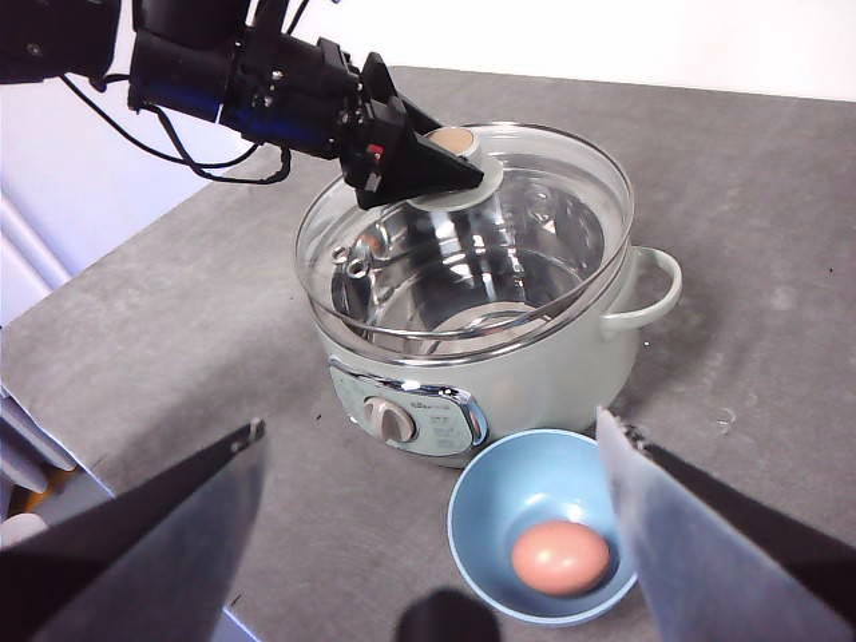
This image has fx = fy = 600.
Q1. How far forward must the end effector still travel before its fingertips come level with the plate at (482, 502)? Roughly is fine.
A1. approx. 21 centimetres

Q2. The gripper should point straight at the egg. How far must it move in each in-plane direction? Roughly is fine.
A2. right 7 centimetres, down 19 centimetres

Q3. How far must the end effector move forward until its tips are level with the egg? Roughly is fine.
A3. approx. 17 centimetres

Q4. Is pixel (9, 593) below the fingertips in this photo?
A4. yes

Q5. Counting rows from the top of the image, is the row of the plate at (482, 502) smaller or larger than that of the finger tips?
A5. larger

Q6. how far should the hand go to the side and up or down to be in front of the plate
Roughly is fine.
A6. right 3 centimetres, down 19 centimetres

